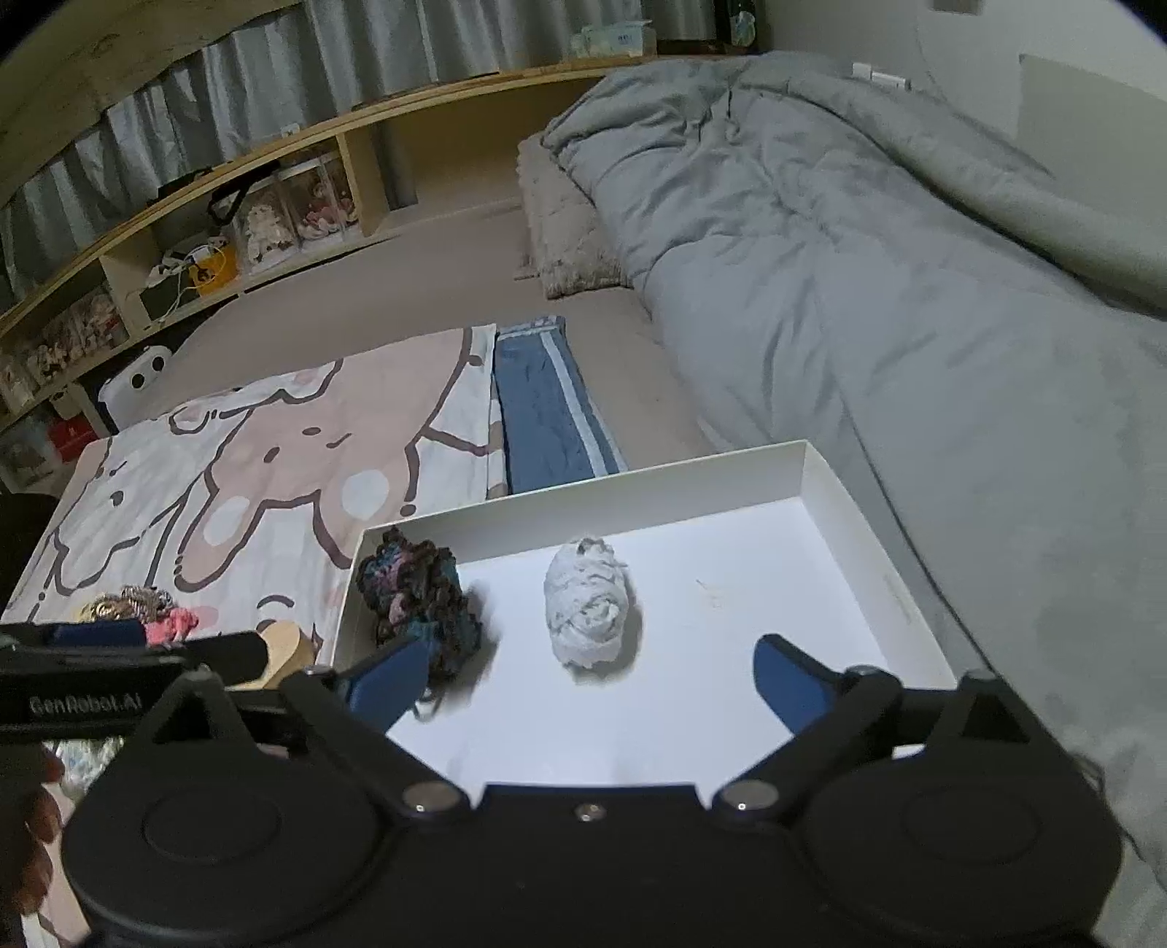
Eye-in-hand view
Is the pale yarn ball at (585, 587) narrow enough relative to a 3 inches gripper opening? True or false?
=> True.
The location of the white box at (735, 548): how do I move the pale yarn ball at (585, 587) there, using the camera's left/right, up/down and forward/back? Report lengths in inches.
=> Right by 3.9 inches, up by 0.6 inches and forward by 2.3 inches.
